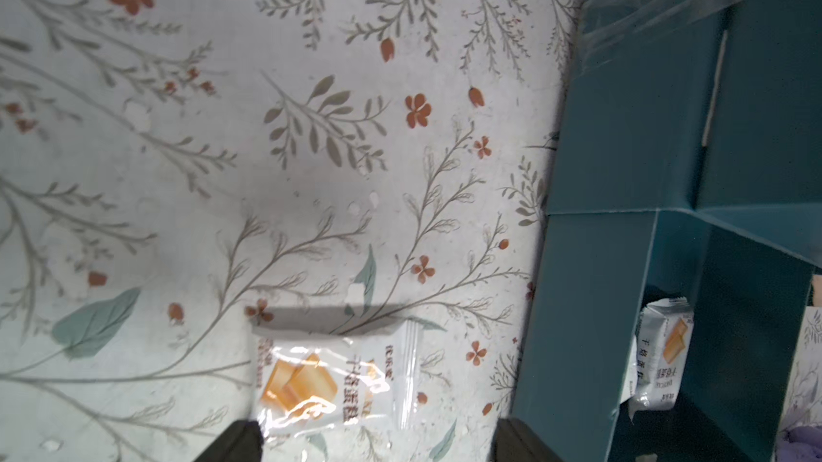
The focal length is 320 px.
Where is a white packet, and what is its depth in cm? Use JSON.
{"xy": [332, 381], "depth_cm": 14.4}
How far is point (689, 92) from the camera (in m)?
0.139
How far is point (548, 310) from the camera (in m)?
0.192
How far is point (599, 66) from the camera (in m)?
0.181
